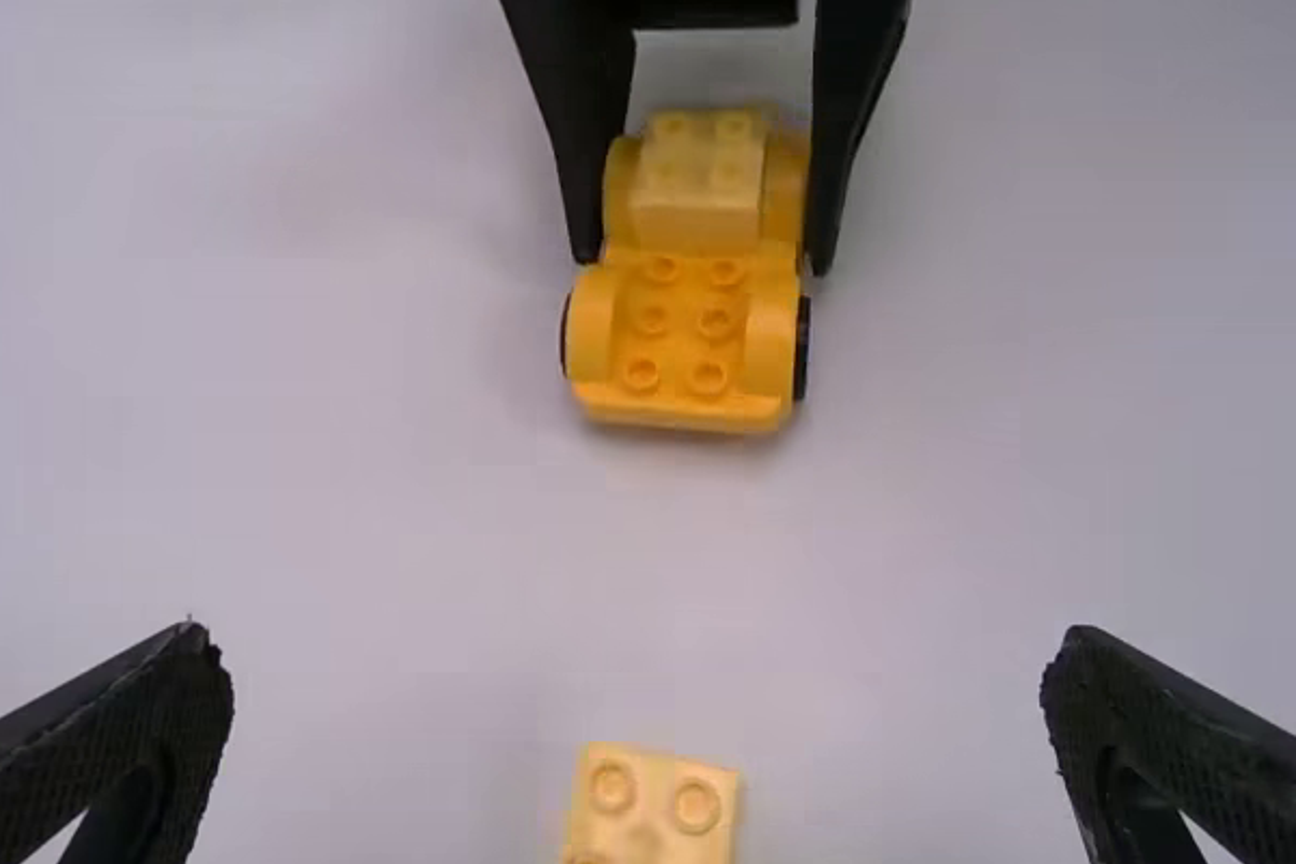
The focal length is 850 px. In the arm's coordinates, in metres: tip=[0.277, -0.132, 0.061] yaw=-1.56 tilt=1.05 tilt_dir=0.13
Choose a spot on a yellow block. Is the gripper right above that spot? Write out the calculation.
Yellow block: at (652, 813)
Spot straight below the gripper: (713, 777)
Gap right in the image ≈ -0.012 m
Gap up in the image ≈ -0.006 m
Image right, in the arm's axes = (cos(yaw), sin(yaw)) = (cos(-1.56), sin(-1.56)) = (0.011, -1.000)
Image up, in the arm's axes = (-sin(yaw), cos(yaw)) = (1.000, 0.011)
Move = gap right × image right + gap up × image up = -0.012 × (0.011, -1.000) + (-0.006) × (1.000, 0.011) = (-0.006, 0.012) m
Target = tip + move = (0.277, -0.132) + (-0.006, 0.012) = (0.271, -0.120) m
Distance to move = √((-0.006)² + 0.012²) = 0.013 m
Lined up (within 0.02 m)? 0.013 < 0.02, so yes
